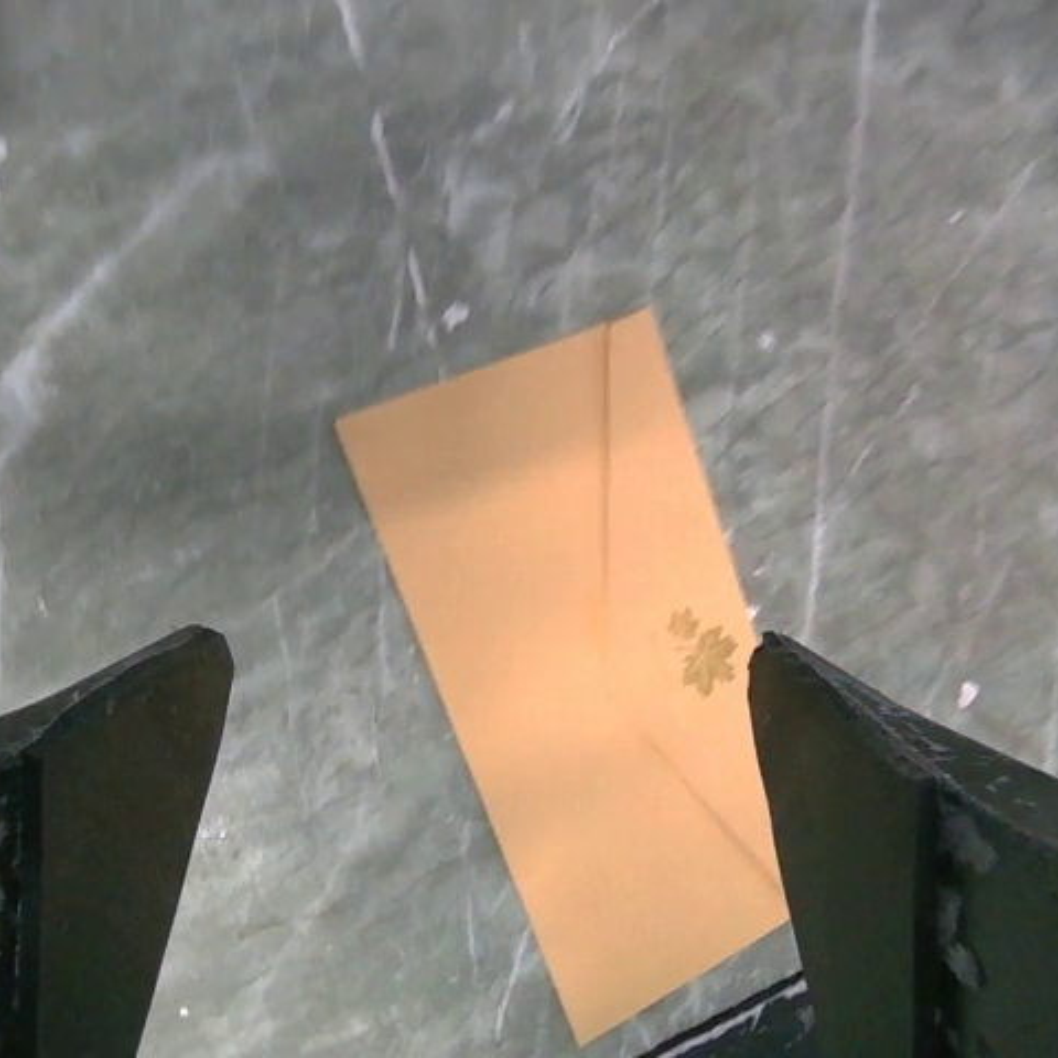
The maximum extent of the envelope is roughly 8.6 inches.
